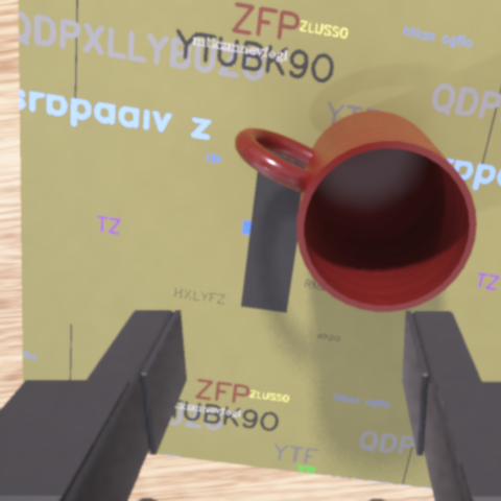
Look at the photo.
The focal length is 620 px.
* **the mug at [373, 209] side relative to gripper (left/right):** Right
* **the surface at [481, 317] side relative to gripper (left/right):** Right
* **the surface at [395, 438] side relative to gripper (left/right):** Right
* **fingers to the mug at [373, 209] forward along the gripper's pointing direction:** 18.1 cm
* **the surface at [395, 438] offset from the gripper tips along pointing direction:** 18.6 cm
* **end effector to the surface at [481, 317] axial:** 18.6 cm
